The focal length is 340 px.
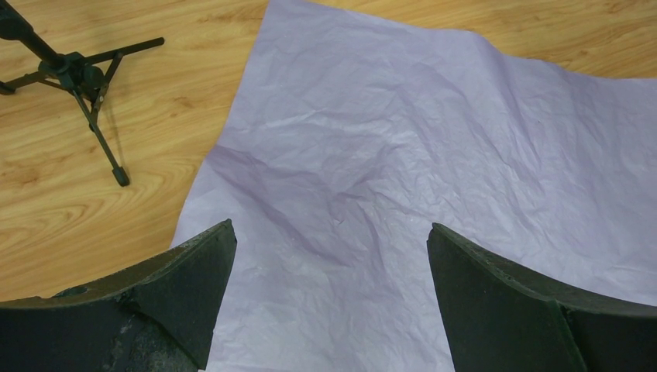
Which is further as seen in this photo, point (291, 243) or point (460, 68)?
point (460, 68)

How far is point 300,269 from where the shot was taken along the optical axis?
322 mm

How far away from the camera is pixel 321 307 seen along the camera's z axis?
319mm

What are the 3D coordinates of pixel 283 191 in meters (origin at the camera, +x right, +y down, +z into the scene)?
(-0.055, 0.003, 0.365)

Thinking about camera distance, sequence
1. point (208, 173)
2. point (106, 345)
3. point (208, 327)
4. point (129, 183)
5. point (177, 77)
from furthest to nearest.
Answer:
point (177, 77) > point (129, 183) > point (208, 173) > point (208, 327) > point (106, 345)

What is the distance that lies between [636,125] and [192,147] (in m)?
0.576

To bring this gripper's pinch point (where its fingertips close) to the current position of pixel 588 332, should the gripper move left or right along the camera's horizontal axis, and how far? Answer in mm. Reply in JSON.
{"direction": "right", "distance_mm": 45}

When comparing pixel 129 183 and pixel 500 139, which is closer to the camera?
pixel 129 183

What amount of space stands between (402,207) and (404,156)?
0.208ft

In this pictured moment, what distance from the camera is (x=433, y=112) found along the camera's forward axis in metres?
0.424

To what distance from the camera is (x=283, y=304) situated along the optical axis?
1.009 feet

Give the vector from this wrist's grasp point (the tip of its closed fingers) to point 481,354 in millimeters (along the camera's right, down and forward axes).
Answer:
(44, 30, -54)

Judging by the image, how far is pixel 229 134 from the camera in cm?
39.2

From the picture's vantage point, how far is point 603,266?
39.3cm

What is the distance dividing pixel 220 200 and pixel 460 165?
279 millimetres

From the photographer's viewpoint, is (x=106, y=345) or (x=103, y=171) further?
(x=103, y=171)

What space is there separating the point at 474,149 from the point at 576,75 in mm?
207

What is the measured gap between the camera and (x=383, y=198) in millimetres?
387

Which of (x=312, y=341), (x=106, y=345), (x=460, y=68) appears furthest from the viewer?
(x=460, y=68)

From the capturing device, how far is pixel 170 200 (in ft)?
1.214

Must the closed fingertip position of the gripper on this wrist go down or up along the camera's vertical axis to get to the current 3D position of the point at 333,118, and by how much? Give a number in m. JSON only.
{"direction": "up", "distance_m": 0.105}

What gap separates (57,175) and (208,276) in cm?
36.7

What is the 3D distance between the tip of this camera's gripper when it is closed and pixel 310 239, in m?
0.200

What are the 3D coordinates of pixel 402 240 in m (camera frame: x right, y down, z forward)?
(0.077, 0.058, 0.377)

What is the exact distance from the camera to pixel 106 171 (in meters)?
0.372

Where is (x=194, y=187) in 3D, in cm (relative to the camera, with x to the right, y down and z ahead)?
(-13.5, -0.2, 32.3)

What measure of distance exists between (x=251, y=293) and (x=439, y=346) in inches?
8.12
